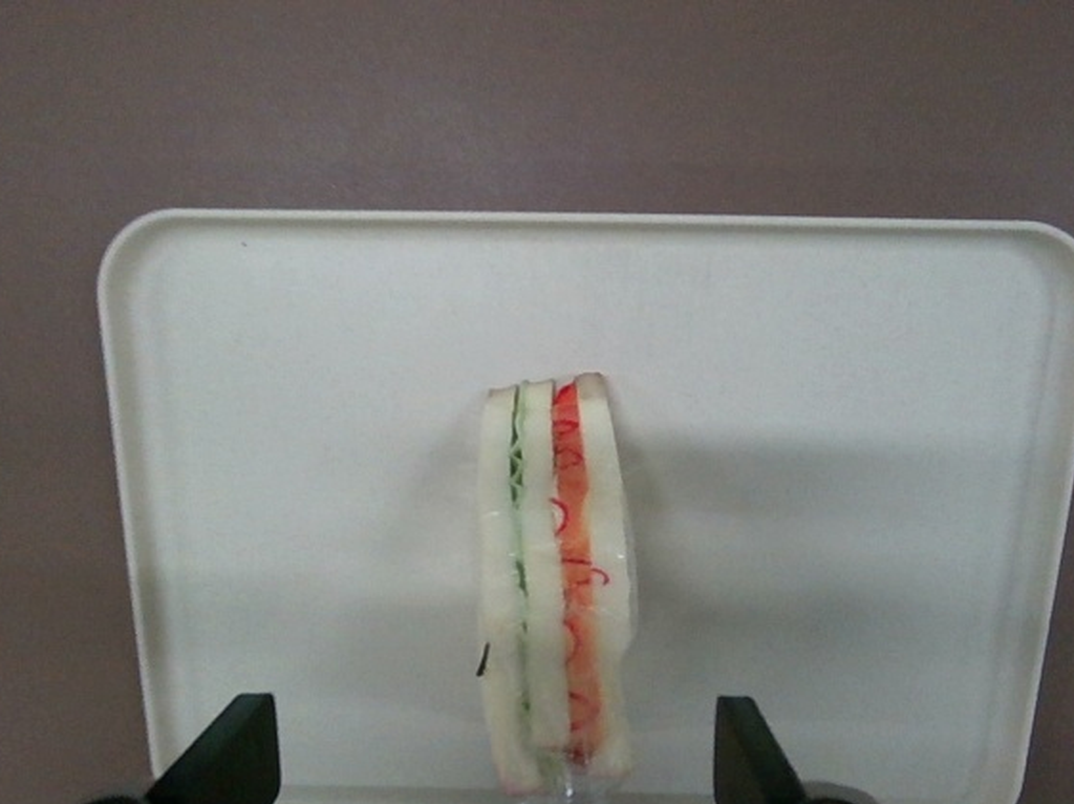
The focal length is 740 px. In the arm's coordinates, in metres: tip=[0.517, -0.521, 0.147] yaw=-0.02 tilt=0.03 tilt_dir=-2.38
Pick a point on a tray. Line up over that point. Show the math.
Tray: pixel (851, 396)
Spot straight below the gripper: (525, 572)
Offset right in the image ~ 0.126 m
Offset up in the image ~ 0.054 m
Image right, in the arm's axes = (cos(yaw), sin(yaw)) = (cos(-0.02), sin(-0.02)) = (1.000, -0.020)
Image up, in the arm's axes = (-sin(yaw), cos(yaw)) = (0.020, 1.000)
Move = offset right * image right + offset up * image up = 0.126 * (1.000, -0.020) + 0.054 * (0.020, 1.000) = (0.127, 0.051) m
Target = tip + move = (0.517, -0.521) + (0.127, 0.051) = (0.644, -0.470) m
Length of the move = sqrt(0.127**2 + 0.051**2) = 0.137 m
Lined up to begin with (within 0.02 m)? 0.137 >= 0.02, so no
